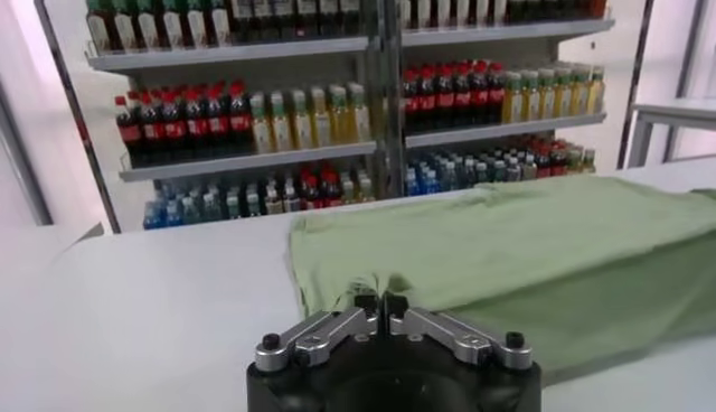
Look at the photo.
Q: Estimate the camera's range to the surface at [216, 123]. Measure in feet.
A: 4.2
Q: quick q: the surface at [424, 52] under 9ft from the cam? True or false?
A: true
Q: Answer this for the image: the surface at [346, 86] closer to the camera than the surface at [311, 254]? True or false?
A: false
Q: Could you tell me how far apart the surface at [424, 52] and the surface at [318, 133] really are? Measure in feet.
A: 2.1
